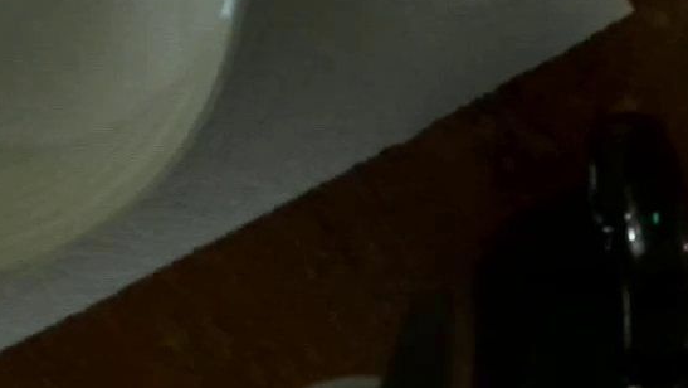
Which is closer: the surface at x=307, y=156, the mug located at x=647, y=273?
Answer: the mug located at x=647, y=273
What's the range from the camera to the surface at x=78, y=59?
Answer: 0.244 m
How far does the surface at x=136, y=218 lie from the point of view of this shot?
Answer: 0.275 m
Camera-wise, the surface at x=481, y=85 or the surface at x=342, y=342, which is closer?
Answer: the surface at x=481, y=85
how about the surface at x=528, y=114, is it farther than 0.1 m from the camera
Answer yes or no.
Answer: yes
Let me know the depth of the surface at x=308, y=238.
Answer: 0.277 m
